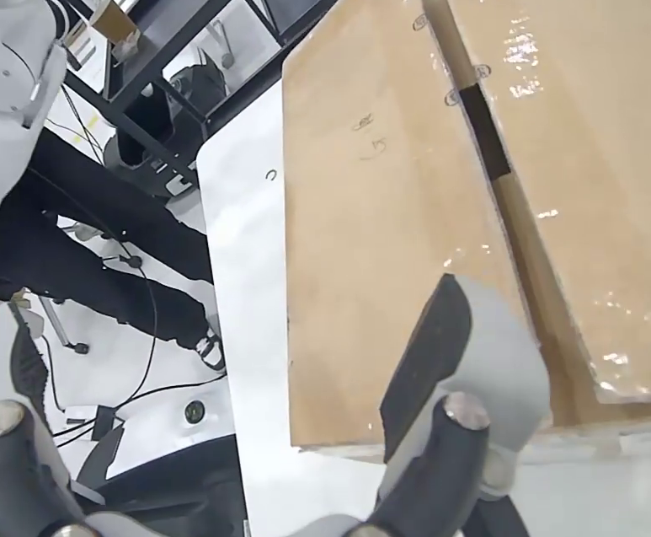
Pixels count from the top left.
1. What's the depth to the point at (x=72, y=212)? Answer in a sentence.
That's 33.6 in.
2. Depth ordering question: the point at (x=488, y=261) in front of the point at (x=114, y=169) relative to the camera?
Yes
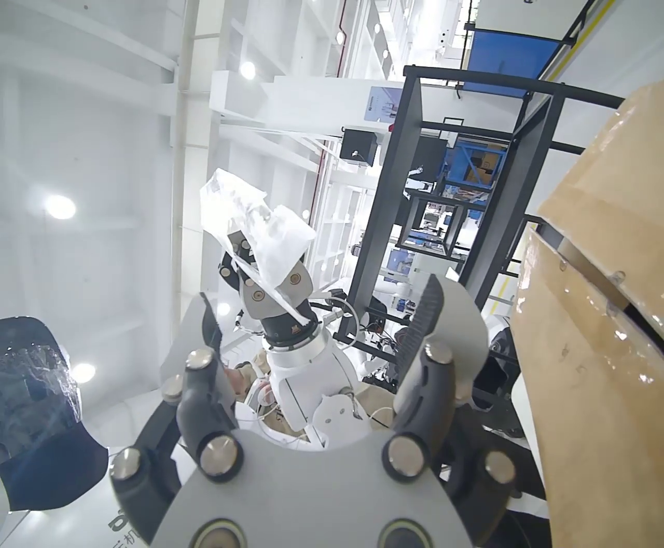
3. What's the depth to the point at (x=399, y=177)? Answer in a sentence.
That's 31.4 in.
4. Depth ordering question: the point at (x=294, y=403) in front of the point at (x=444, y=396) relative to the camera?
No
